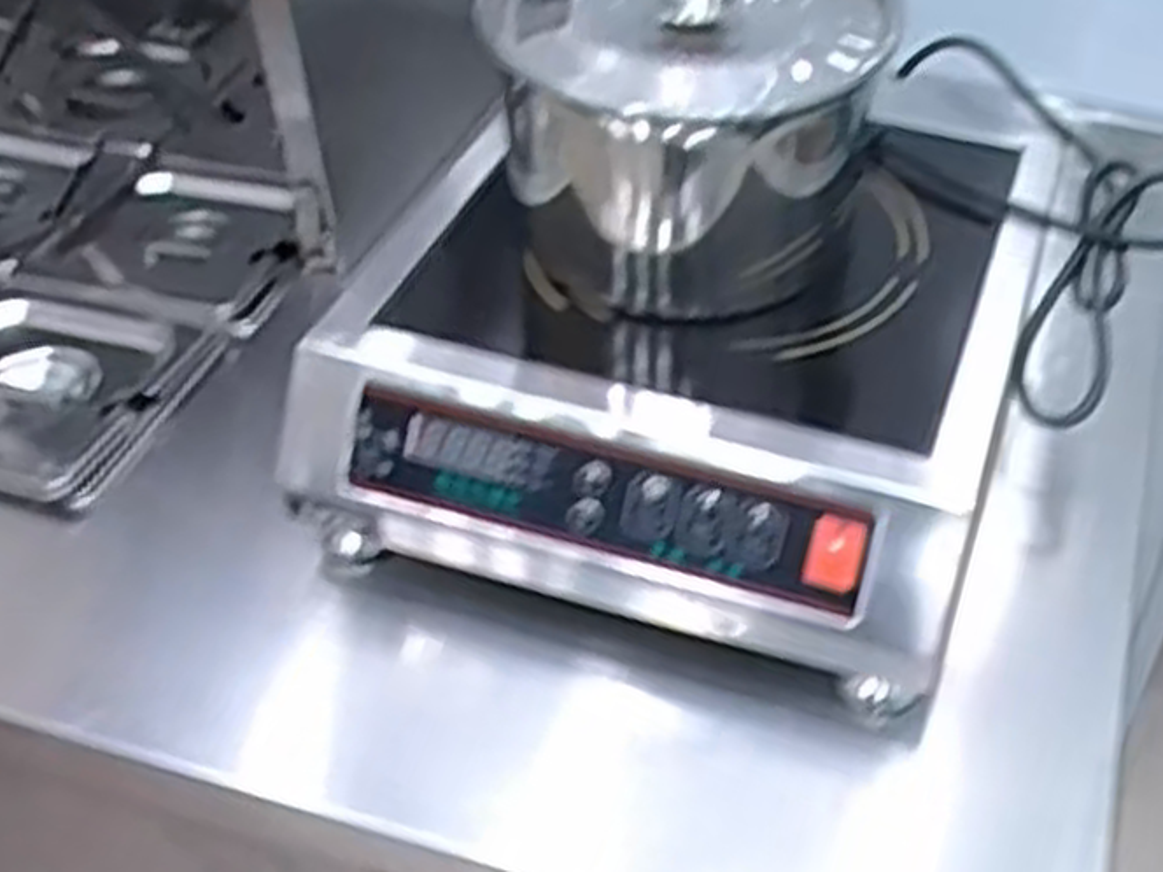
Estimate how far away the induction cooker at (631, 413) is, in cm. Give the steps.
Opposite edges: (296, 345), (972, 533)
True span ≈ 41.2 cm
Span in pixels = √((972 - 296)² + (533 - 345)²) = 702 px
Focal length ≈ 1360 px
Distance = focal length · true span / span in pixels = 1360 · 41.2 / 702 = 79.8 cm
